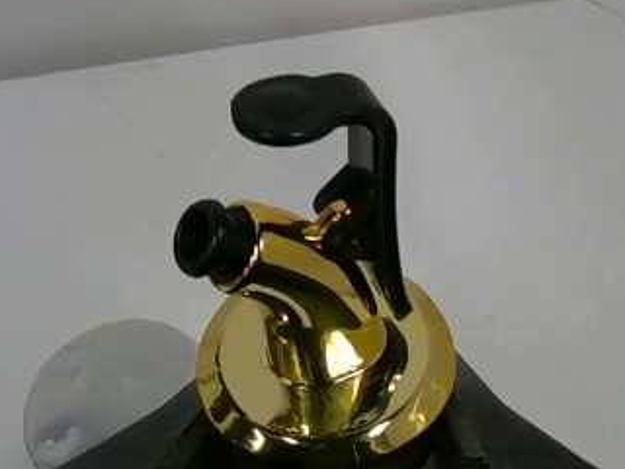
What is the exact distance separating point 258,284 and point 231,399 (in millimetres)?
20

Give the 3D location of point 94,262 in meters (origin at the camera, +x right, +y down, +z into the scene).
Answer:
(-0.119, 0.016, 0.434)

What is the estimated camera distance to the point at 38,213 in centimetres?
45.5

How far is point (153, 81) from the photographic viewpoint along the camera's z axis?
1.700 feet

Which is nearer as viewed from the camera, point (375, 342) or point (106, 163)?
point (375, 342)

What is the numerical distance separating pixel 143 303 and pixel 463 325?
0.171m

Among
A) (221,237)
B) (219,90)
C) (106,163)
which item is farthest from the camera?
(219,90)

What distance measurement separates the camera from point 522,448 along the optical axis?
0.088m

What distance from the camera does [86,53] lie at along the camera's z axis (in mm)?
536

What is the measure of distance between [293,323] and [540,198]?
382mm

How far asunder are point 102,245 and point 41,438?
0.228 meters

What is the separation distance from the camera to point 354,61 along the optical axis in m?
0.529

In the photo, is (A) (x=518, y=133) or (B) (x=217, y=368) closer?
(B) (x=217, y=368)

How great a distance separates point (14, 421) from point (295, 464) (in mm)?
315

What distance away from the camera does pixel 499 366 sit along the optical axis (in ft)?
1.282

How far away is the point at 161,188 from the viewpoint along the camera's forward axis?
18.29 inches

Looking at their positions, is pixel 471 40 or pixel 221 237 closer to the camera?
pixel 221 237

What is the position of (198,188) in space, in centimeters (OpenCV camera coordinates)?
(-6.7, -2.7, 46.4)

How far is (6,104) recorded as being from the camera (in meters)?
0.507

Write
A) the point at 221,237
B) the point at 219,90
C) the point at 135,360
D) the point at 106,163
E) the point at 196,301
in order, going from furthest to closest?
1. the point at 219,90
2. the point at 106,163
3. the point at 196,301
4. the point at 135,360
5. the point at 221,237

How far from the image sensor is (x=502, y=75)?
520 mm

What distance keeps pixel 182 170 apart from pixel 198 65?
92 mm

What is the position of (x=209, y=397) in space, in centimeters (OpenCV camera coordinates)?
(-1.4, 2.2, 10.7)
